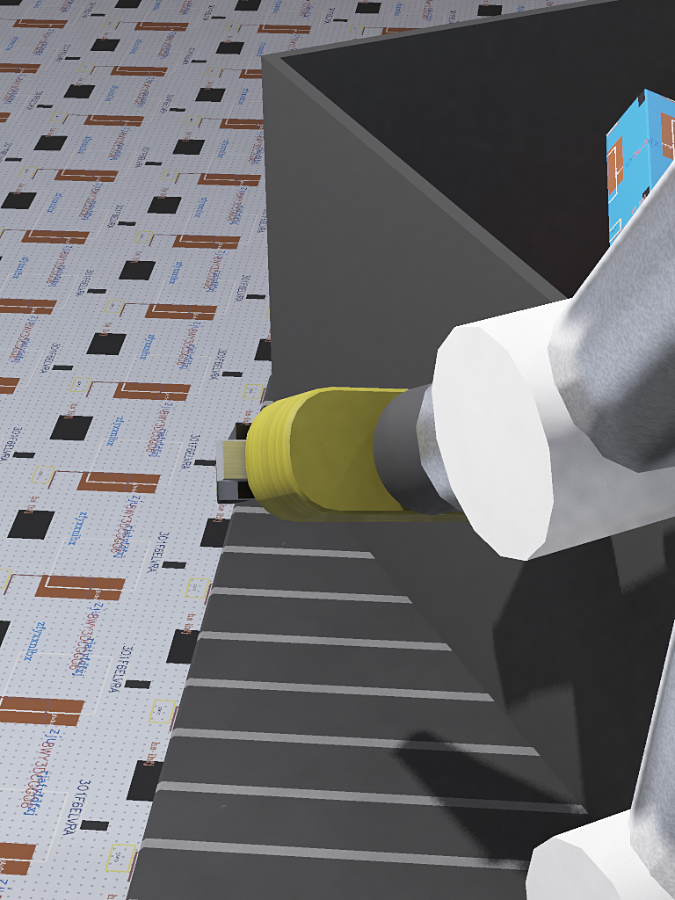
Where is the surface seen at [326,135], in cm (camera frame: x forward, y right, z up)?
(104.0, -0.5, 14.8)

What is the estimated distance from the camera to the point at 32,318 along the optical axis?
8.915 feet

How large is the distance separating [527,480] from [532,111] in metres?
0.528

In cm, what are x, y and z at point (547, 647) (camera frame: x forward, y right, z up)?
(93.6, 8.9, -8.4)

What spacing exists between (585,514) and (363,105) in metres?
0.492

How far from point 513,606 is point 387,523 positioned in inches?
5.30

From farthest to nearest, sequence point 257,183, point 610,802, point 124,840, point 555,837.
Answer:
point 257,183 > point 124,840 > point 610,802 > point 555,837

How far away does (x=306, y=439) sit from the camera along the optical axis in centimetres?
79.3

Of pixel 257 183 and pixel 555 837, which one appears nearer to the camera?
pixel 555 837

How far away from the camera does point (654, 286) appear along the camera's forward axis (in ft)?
1.929

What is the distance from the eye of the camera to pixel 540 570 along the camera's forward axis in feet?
3.032

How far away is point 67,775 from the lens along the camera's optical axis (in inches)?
76.91

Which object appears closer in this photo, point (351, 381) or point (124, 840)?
point (351, 381)

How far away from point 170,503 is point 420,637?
1.315 metres

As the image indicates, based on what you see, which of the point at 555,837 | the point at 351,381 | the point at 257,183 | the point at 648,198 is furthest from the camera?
the point at 257,183

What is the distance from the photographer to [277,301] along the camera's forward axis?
1.155 m

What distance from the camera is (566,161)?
3.919 ft

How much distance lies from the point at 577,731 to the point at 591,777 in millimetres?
20

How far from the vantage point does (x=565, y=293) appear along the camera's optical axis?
4.057 feet

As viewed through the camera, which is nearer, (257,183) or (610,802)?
(610,802)

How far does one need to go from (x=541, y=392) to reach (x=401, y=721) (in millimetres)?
357

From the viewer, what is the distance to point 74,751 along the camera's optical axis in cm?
198.2

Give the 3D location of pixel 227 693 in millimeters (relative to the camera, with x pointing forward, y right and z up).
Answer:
(1011, -51, -111)
